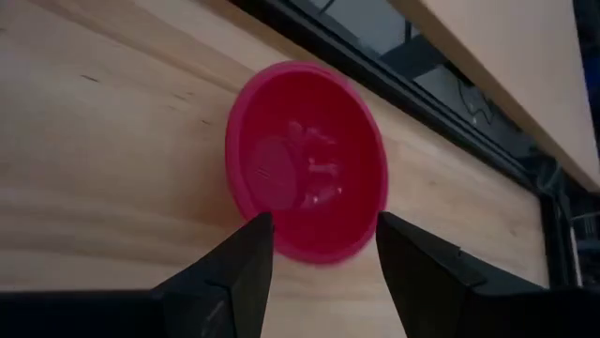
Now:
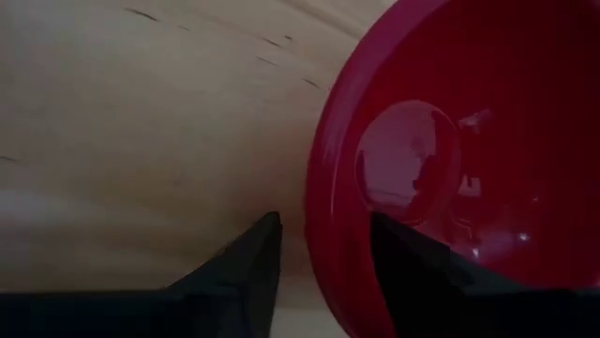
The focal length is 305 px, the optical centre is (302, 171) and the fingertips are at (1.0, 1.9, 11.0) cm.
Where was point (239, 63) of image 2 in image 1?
[155, 109]
